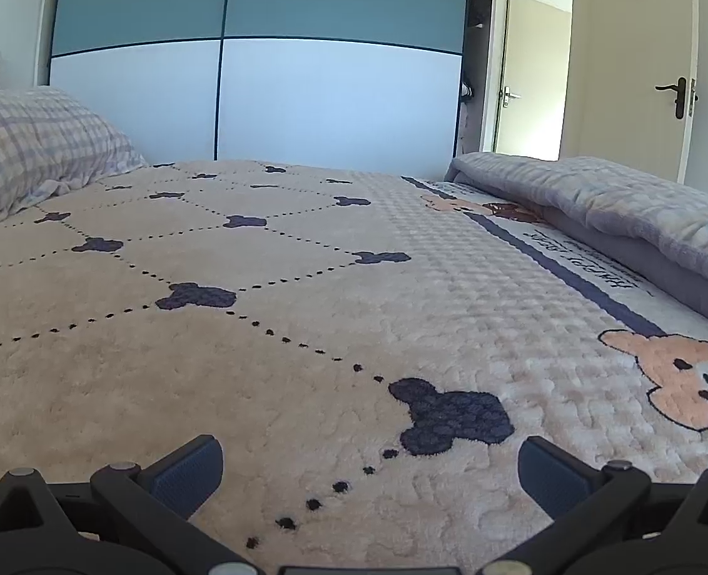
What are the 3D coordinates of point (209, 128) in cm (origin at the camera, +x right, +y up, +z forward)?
(-51.3, 57.0, 153.4)

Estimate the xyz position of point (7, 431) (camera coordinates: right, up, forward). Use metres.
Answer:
(-0.155, -0.059, 0.157)

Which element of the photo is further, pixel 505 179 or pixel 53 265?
pixel 505 179

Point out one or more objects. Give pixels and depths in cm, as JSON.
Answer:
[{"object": "wardrobe", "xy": [251, 59], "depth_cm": 146.4}, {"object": "folded grey quilt", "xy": [689, 240], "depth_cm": 35.5}]

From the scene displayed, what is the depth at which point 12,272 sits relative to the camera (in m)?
0.362

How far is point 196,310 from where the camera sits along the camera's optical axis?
303mm

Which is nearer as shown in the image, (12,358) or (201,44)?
(12,358)

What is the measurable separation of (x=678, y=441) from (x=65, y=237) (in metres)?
0.604

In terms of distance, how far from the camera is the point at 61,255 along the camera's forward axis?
0.413 m

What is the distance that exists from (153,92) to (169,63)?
4.73 inches

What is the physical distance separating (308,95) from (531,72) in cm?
239.1

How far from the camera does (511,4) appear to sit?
9.600ft

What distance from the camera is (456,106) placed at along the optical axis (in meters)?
1.581

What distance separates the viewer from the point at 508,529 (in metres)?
0.142

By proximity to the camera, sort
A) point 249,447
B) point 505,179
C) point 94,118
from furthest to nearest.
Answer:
point 94,118, point 505,179, point 249,447

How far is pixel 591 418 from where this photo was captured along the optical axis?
20.5 cm

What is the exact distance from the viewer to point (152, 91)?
1.467 metres

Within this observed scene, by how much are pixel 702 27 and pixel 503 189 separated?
5.094ft
